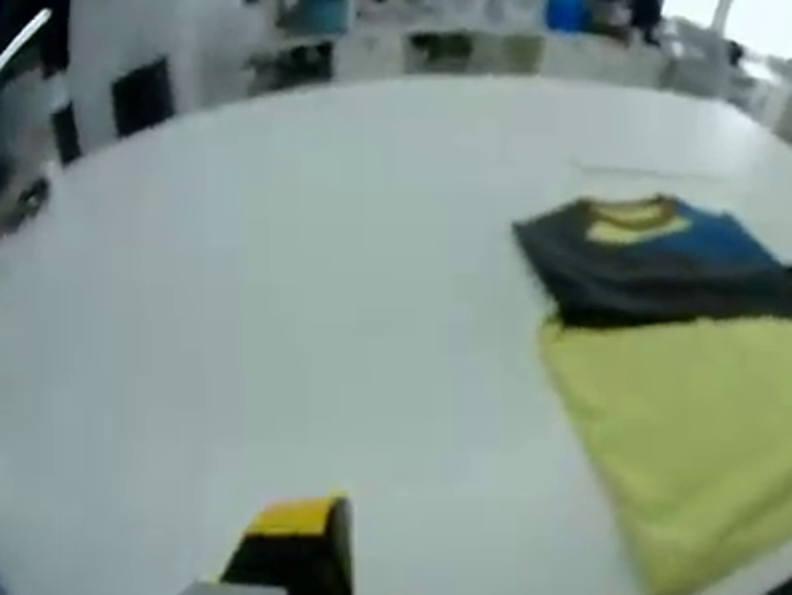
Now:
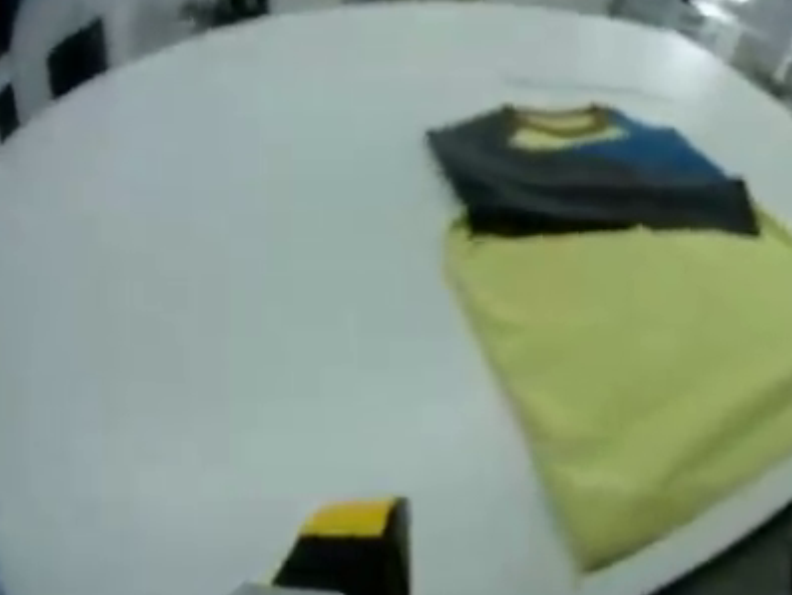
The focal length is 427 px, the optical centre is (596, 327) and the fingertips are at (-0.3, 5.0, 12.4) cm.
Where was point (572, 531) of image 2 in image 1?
[647, 572]
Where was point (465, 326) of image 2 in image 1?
[563, 413]
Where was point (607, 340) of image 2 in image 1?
[677, 422]
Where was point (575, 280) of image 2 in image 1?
[650, 370]
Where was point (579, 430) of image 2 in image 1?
[654, 495]
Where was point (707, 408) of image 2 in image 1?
[757, 477]
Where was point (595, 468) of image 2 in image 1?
[666, 525]
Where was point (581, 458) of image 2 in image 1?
[656, 517]
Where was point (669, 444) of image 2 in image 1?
[726, 506]
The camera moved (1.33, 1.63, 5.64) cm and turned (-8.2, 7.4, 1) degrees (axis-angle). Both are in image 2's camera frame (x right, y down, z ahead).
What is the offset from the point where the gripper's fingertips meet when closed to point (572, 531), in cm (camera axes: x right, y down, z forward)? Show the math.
Same point in image 1: (647, 572)
Lens distortion: too large to triangulate
Depth by eye ≈ 19.1 cm
Right of the camera ≈ -1.1 cm
Down from the camera ≈ 9.9 cm
Offset = (right, down, depth) − fingertips = (-1.1, 9.9, 19.1) − (-0.3, 5.0, 12.4) = (-0.8, 4.9, 6.7) cm
Would the fingertips close on that exact spot? no
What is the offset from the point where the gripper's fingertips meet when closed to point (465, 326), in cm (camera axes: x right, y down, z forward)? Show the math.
Same point in image 1: (563, 413)
Lens distortion: too large to triangulate
Depth by eye ≈ 24.9 cm
Right of the camera ≈ -7.9 cm
Down from the camera ≈ -0.1 cm
Offset = (right, down, depth) − fingertips = (-7.9, -0.1, 24.9) − (-0.3, 5.0, 12.4) = (-7.6, -5.1, 12.5) cm
Would the fingertips close on that exact spot? no
